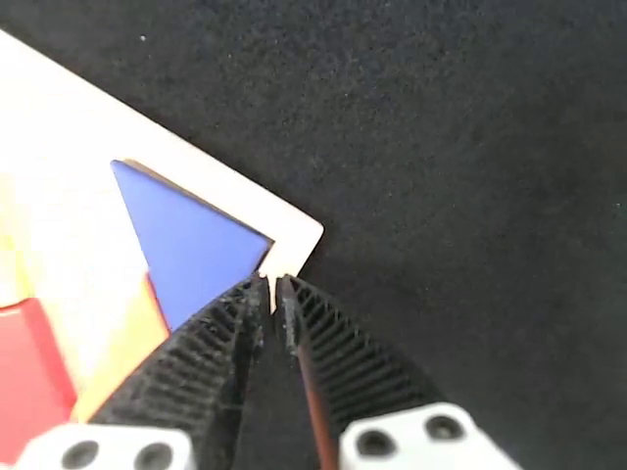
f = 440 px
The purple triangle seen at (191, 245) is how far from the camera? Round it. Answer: About 0.13 metres.
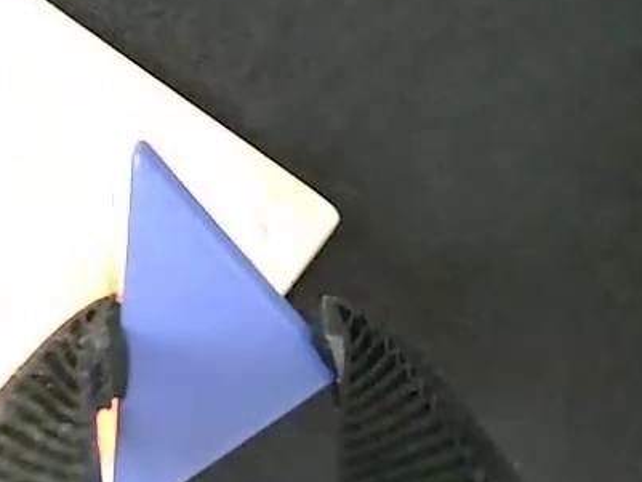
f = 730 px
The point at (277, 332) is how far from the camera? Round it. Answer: About 0.12 metres.
